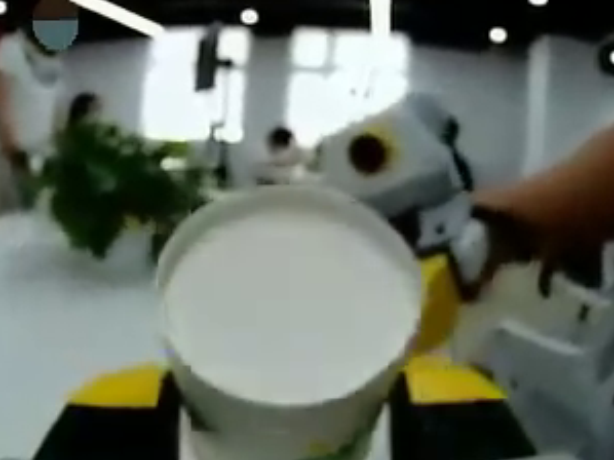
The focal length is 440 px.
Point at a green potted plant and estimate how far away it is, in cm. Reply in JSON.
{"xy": [111, 183], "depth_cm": 74.0}
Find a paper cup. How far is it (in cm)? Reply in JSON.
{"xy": [290, 290], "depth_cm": 9.0}
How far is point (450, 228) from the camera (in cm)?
22.0
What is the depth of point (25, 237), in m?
1.035
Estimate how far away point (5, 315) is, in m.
0.584
